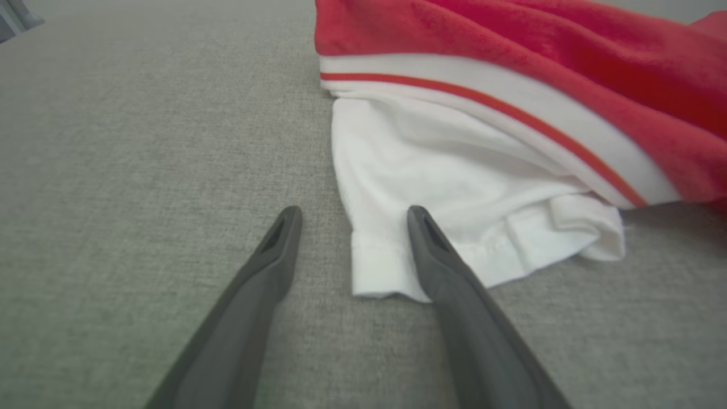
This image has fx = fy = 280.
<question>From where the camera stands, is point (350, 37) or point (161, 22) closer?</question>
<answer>Between point (161, 22) and point (350, 37), the nearer to the camera turns out to be point (350, 37).</answer>
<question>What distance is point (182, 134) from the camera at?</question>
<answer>The camera depth at point (182, 134) is 13.0 cm.</answer>
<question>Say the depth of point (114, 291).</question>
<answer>Point (114, 291) is at a depth of 8.6 cm.</answer>
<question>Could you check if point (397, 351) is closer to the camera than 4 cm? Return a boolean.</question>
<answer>False</answer>
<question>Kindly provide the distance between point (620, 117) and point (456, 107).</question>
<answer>The distance from point (620, 117) to point (456, 107) is 5.1 cm.</answer>
